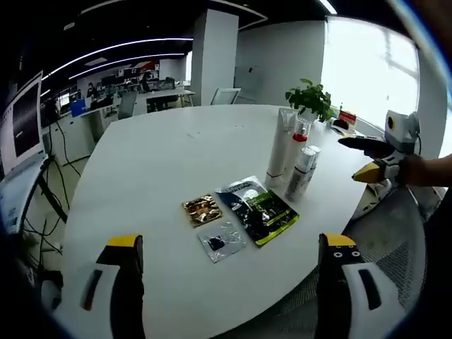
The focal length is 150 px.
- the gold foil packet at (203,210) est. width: 0.06 meters
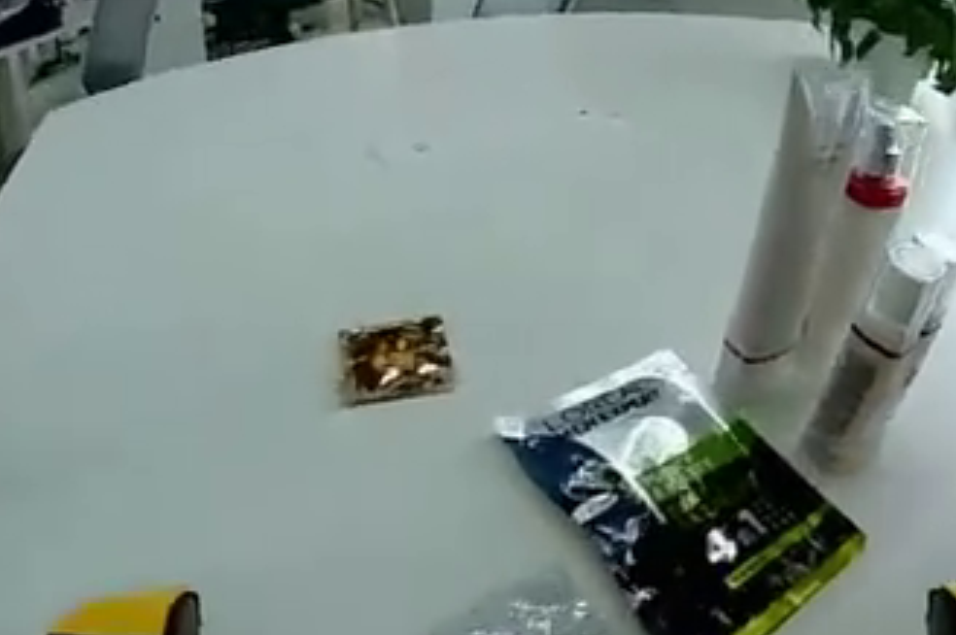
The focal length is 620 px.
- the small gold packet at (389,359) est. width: 0.06 meters
